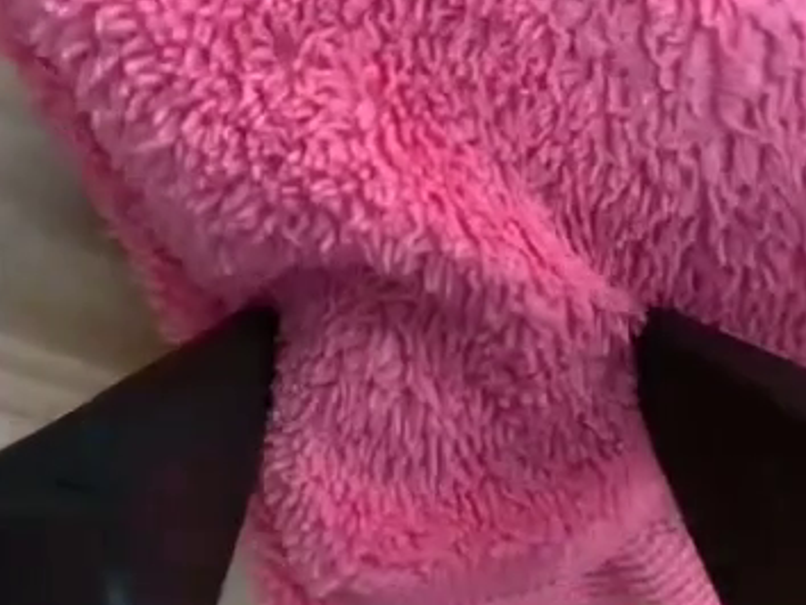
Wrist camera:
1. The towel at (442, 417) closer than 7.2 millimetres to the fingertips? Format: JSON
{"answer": false}
